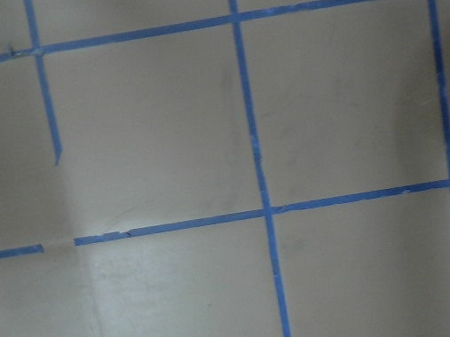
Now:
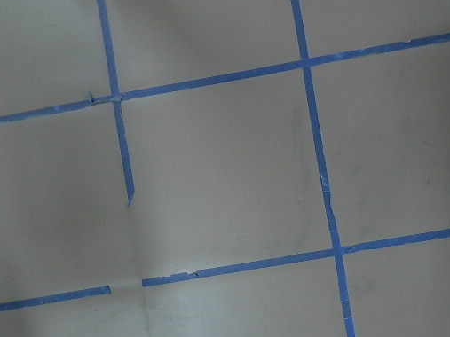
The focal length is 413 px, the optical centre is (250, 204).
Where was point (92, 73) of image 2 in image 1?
[12, 24]
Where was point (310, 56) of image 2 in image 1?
[239, 10]
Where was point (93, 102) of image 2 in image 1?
[13, 55]
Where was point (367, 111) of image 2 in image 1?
[298, 70]
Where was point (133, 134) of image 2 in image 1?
[58, 91]
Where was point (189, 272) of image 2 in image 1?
[121, 231]
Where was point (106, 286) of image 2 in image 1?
[39, 245]
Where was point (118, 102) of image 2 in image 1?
[40, 56]
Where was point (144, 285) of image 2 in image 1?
[76, 243]
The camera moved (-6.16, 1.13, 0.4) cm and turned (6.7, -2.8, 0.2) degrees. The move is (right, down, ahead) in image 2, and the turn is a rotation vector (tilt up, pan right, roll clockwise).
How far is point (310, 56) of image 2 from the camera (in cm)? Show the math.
Match in image 1: (239, 10)
Lens distortion: small
Corrected for the turn = (239, 10) rotated by (-6.7, 2.8, -0.2) degrees = (259, 66)
Disparity in x = 259 - 310 = -51 px
Pixels from centre = 259 - 250 = 9 px
Depth = (focal length * move right - pixels from centre * move ahead) / disparity = (413 * (-6.16) - 9 * 0.4) / (-51) = (-2544.08 - 3.6) / (-51) = -2547.68 / (-51) = 50.0 cm
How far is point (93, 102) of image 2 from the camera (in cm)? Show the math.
Match in image 1: (13, 55)
Lens distortion: small
Corrected for the turn = (13, 55) rotated by (-6.7, 2.8, -0.2) degrees = (46, 111)
Disparity in x = 46 - 93 = -47 px
Pixels from centre = 46 - 250 = -204 px
Depth = (focal length * move right - pixels from centre * move ahead) / disparity = (413 * (-6.16) - (-204) * 0.4) / (-47) = (-2544.08 - (-81.6)) / (-47) = -2462.48 / (-47) = 52.4 cm
